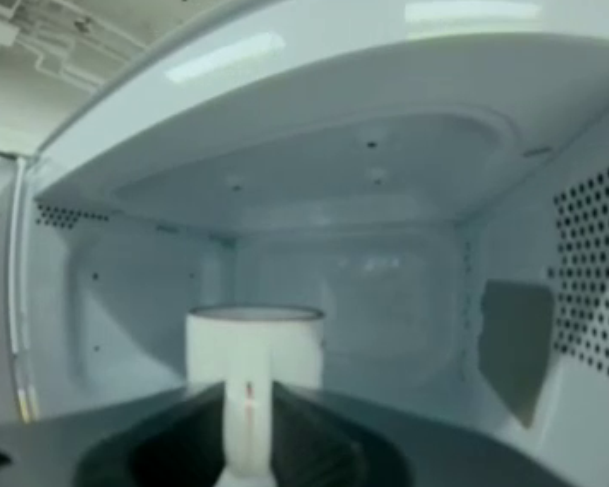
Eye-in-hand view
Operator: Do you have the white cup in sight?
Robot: yes
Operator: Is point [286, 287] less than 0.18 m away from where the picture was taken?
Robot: no
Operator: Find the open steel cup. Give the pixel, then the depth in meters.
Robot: I can't find the open steel cup in this picture.
